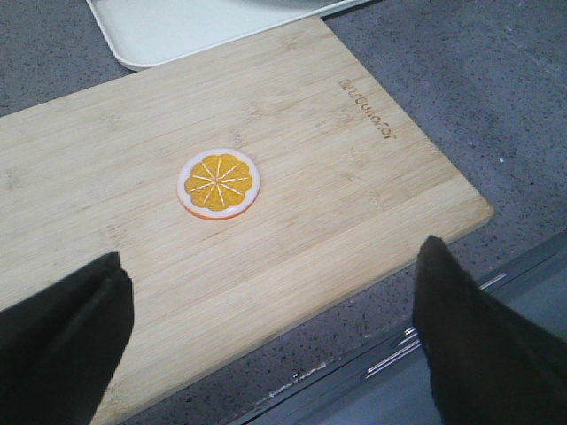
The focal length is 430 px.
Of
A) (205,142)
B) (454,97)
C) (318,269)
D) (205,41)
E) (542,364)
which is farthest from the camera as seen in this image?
(205,41)

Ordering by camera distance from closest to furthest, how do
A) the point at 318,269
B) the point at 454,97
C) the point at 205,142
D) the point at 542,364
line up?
the point at 542,364
the point at 318,269
the point at 205,142
the point at 454,97

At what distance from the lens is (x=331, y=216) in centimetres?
29.8

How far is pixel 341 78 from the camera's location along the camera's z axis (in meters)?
0.361

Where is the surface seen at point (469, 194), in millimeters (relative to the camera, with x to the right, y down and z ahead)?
(130, 1, 308)

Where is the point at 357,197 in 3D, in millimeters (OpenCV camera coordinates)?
(52, 3, 306)

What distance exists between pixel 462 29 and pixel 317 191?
0.238 meters

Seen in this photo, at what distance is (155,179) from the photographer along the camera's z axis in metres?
0.308

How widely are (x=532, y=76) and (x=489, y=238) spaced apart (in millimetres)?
174

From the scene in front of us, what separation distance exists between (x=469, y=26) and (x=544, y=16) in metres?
0.080

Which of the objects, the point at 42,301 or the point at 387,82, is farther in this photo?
the point at 387,82

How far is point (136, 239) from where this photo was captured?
0.282m

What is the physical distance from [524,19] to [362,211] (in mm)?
283

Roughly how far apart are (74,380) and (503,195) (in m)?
0.309

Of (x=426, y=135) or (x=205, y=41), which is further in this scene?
(x=205, y=41)

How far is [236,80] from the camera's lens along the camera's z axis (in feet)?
1.204

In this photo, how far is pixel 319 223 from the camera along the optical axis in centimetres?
29.5

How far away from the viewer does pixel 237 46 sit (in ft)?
1.280

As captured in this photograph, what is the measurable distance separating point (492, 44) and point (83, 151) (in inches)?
14.38

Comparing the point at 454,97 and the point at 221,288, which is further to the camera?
the point at 454,97

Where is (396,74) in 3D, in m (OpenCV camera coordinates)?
(0.098, -0.104, 0.383)

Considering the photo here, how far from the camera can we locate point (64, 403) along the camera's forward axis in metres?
0.077

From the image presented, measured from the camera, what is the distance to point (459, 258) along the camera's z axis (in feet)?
0.955
